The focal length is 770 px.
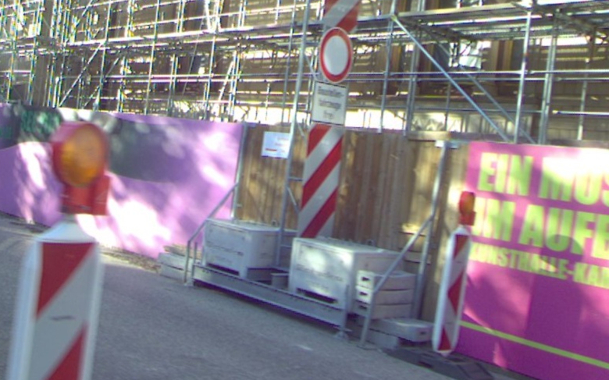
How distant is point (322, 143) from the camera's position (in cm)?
861

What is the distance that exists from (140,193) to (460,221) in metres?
5.05

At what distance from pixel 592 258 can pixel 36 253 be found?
6491mm

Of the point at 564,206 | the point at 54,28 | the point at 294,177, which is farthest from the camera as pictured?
the point at 54,28

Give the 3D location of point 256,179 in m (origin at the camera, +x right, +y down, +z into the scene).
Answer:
(-0.63, -0.14, 9.83)

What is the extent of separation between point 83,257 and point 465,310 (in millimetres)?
5084

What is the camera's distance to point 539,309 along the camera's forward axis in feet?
23.6

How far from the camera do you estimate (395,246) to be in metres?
8.46

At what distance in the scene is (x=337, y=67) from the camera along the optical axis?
28.4ft

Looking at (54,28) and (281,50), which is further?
(54,28)

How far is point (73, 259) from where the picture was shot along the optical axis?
31.9ft

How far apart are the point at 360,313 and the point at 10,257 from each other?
4393mm

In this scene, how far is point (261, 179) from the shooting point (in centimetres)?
978

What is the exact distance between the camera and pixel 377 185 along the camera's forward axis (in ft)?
28.6

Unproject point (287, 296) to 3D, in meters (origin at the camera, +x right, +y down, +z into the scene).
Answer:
(-0.20, 1.08, 8.20)

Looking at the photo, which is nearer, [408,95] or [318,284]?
[318,284]

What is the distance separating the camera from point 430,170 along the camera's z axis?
26.9 ft

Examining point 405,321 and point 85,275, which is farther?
point 85,275

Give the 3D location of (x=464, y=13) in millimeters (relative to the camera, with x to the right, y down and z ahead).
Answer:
(2524, -2727, 12775)

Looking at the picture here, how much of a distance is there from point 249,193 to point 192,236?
1126mm

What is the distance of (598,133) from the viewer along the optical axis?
44.8 feet

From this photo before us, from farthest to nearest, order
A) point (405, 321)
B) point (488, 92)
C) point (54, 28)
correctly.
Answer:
point (54, 28), point (488, 92), point (405, 321)

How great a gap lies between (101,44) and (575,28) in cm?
1331
